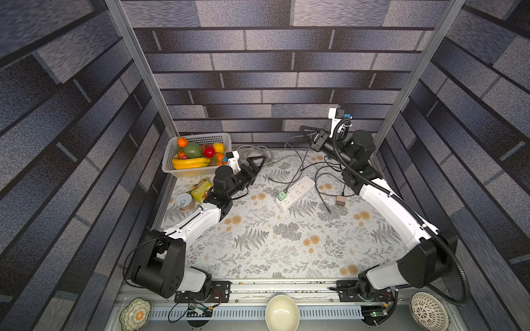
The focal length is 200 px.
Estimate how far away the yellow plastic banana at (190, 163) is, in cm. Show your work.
Endpoints: (172, 163), (209, 163)
Physical size ≈ 19.6 cm
Size in the image = 209 - 172 = 37 px
Distance = focal length · physical size / size in the image = 200 · 19.6 / 37 = 105.9 cm
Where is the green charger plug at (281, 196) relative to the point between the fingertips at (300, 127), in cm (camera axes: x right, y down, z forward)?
-4.5, 26.9, 26.9
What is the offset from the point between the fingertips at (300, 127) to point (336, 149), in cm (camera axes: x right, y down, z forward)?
9.7, 8.2, -6.4
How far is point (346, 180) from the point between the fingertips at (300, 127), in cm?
22.8
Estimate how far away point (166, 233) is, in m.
0.47
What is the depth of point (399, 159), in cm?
103.7
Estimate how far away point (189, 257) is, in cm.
83.6
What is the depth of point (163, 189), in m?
1.07
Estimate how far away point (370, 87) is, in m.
0.97
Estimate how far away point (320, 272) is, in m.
0.80
